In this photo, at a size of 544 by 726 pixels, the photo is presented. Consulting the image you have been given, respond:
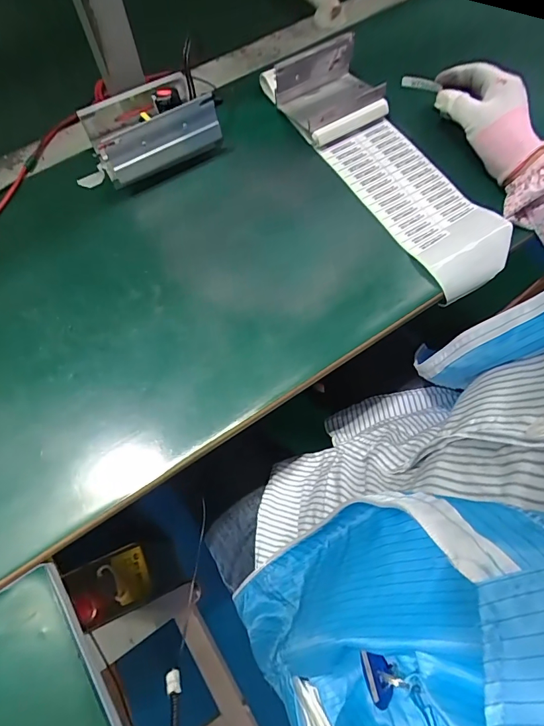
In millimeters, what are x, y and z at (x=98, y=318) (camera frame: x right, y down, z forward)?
(-181, -46, 436)

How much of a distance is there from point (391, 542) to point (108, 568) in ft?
2.426

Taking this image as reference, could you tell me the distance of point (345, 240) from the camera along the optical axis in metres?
0.449

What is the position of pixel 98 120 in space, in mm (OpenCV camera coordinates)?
(-203, -282, 487)

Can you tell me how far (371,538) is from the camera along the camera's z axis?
0.864ft

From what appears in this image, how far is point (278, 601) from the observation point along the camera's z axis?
42.2 cm

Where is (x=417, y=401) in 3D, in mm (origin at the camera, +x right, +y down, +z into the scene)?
(194, 51, 560)

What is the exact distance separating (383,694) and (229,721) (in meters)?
0.779

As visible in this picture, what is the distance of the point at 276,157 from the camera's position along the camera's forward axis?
50.4 cm

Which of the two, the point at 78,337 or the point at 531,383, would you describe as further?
the point at 78,337

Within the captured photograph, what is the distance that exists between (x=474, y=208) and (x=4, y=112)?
3.143 feet

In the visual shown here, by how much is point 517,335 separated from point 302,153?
0.353 meters

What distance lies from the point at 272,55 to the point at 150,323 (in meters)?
0.423

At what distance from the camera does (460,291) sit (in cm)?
44.6

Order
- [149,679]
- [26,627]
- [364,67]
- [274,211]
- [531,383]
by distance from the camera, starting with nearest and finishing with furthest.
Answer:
[531,383]
[26,627]
[274,211]
[364,67]
[149,679]

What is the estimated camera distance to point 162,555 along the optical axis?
38.60 inches

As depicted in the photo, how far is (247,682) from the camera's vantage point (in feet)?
2.782

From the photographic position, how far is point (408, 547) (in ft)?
0.737

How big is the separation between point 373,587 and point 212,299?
0.303m

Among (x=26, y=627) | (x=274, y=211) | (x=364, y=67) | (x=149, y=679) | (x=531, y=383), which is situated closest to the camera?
(x=531, y=383)

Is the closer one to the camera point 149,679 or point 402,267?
point 402,267

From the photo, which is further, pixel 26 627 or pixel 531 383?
pixel 26 627

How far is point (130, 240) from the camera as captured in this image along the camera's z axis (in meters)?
0.463
